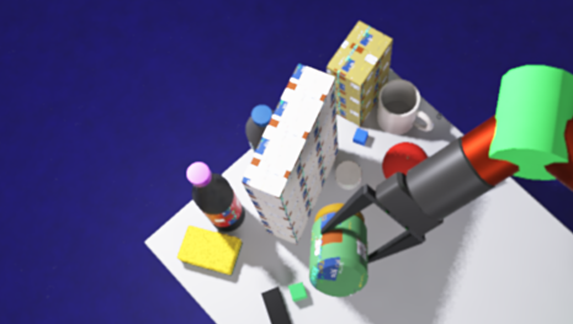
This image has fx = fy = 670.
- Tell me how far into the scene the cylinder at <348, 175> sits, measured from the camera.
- Around 113.3 cm
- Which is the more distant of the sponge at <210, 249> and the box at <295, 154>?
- The sponge
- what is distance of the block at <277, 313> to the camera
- Around 107.2 cm
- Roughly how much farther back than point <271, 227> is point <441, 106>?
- Around 97.4 cm
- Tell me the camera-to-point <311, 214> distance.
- Around 113.9 cm
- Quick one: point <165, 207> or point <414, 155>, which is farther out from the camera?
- Point <165, 207>
